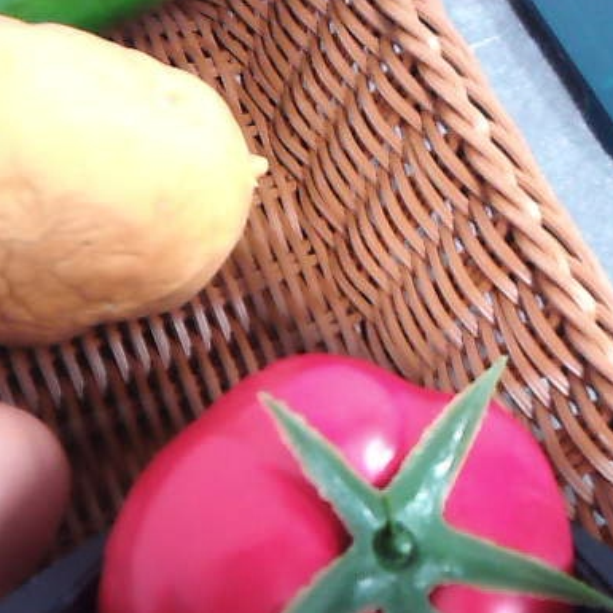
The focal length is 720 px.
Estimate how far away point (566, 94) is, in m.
0.230
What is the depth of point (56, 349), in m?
0.175
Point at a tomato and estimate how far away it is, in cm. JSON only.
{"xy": [336, 567], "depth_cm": 8.7}
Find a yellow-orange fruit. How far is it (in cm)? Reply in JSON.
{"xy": [11, 167], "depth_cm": 12.9}
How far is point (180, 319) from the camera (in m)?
0.181
